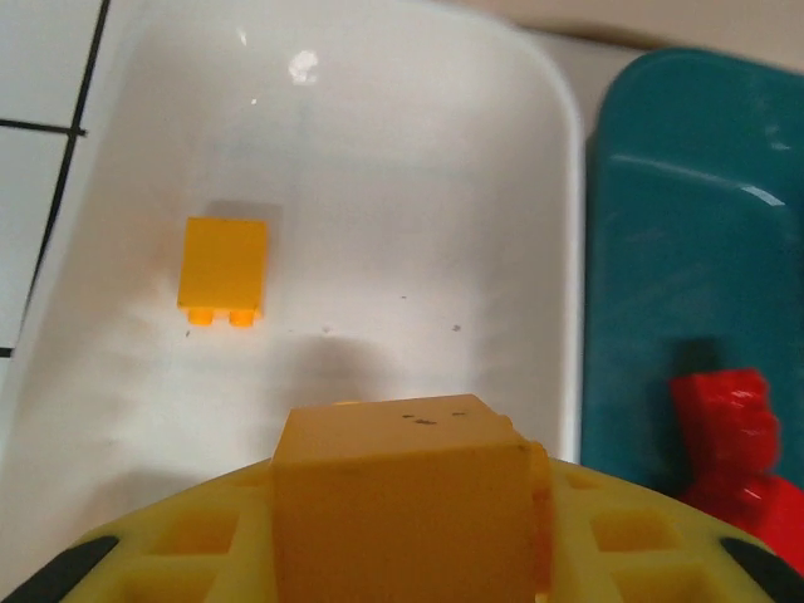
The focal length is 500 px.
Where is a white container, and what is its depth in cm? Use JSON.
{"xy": [415, 163], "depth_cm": 23.8}
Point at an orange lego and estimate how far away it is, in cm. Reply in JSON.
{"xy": [402, 503], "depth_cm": 6.8}
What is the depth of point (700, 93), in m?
0.213
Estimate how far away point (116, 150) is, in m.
0.160
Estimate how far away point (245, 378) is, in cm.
20.3
